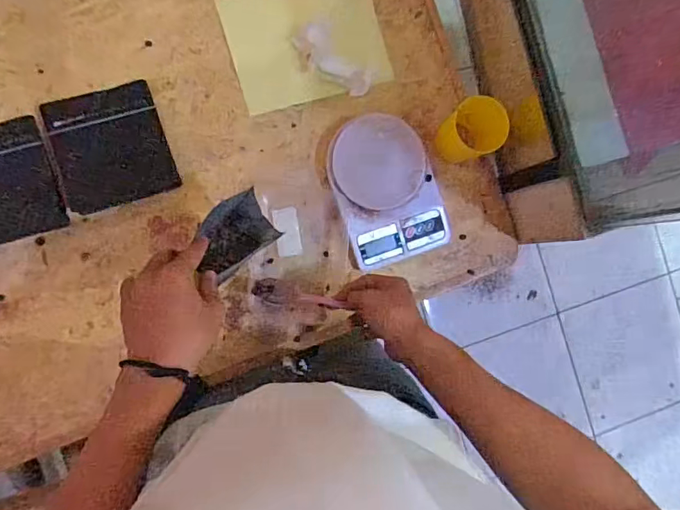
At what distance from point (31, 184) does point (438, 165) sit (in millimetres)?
529

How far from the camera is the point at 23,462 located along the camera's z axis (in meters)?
0.61

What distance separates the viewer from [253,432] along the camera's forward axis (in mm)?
341

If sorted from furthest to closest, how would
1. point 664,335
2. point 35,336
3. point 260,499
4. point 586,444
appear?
point 664,335, point 35,336, point 586,444, point 260,499

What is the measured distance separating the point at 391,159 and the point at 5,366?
55.9 cm

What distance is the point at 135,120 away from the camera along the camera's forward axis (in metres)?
0.64

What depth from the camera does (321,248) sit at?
664 millimetres

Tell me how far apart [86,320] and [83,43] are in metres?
0.36

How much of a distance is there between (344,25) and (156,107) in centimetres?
27.7

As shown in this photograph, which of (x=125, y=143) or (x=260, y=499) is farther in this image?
(x=125, y=143)

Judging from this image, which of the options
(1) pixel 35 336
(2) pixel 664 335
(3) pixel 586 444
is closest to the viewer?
(3) pixel 586 444

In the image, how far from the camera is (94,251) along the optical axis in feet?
2.08

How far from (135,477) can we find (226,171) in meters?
0.40

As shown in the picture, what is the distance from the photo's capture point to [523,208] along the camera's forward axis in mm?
670

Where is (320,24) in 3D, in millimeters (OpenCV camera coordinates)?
(-27, -315, 665)

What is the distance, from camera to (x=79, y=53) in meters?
0.63

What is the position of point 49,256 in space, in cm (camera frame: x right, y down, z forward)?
(-37.1, 0.2, 62.2)

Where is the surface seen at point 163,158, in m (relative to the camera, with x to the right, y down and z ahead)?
(-0.235, -0.128, 0.648)

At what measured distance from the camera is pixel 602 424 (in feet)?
5.07

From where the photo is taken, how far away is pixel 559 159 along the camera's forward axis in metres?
0.59

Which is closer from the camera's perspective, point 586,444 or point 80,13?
point 586,444

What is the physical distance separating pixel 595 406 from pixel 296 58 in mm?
1438
